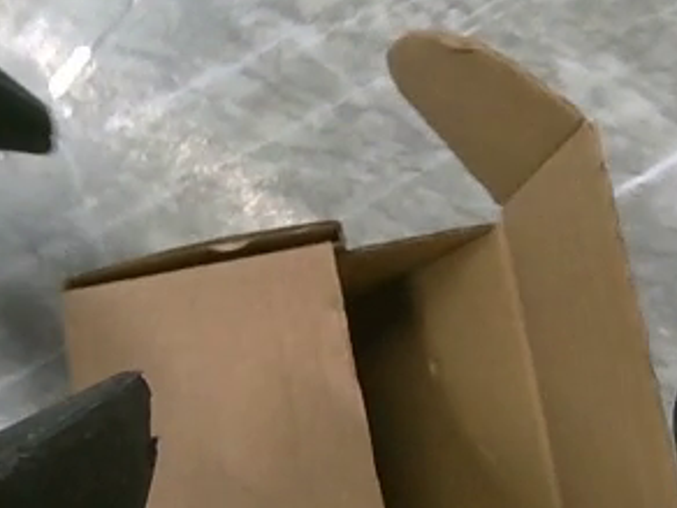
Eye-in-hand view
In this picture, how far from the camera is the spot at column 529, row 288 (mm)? 202 millimeters
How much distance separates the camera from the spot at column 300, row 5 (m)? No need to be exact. 0.32 meters
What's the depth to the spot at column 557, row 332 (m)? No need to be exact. 0.19 meters
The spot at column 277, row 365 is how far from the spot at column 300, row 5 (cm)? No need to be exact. 16 centimeters
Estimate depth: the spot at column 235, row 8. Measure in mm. 319 millimeters
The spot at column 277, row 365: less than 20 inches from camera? Yep
